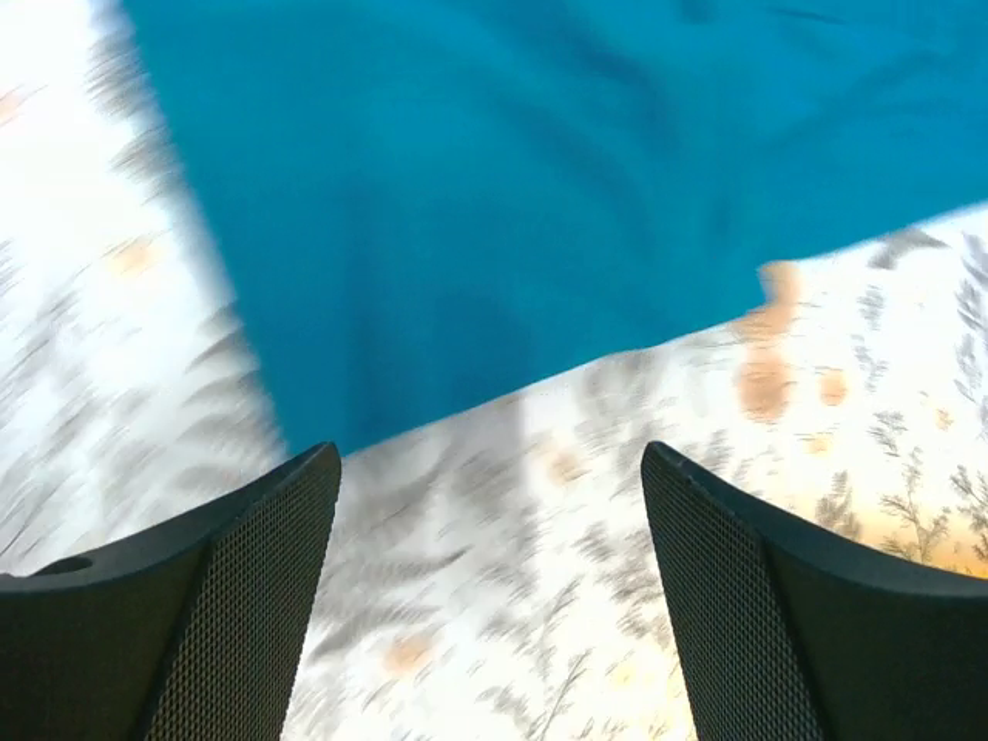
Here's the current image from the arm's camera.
(1) How far must you still advance to be level with the teal fabric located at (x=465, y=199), in mm? Digits only.
Solution: 117
(2) If the jaws kept going straight ahead, would they pass within 23mm of the teal fabric?
Solution: Yes.
